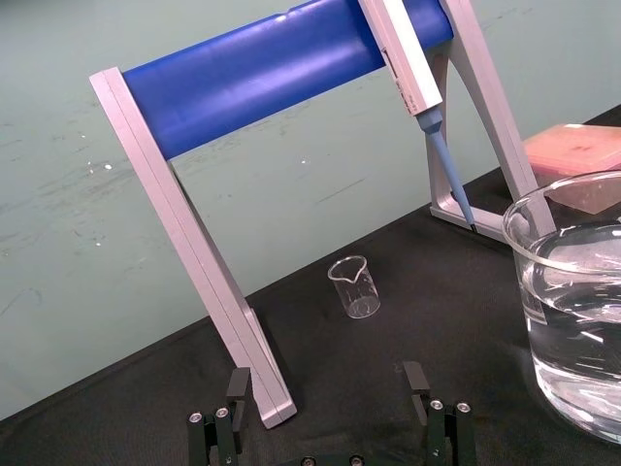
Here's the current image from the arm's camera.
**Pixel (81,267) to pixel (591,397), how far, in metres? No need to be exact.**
Approx. 0.74 m

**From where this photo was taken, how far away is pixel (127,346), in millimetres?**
Approx. 779 mm

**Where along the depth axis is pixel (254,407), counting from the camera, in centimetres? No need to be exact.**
Approx. 32 cm

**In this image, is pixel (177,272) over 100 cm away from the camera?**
No

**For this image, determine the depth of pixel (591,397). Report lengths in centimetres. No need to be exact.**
Approx. 20 cm

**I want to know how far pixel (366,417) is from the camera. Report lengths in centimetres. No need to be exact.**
Approx. 28 cm

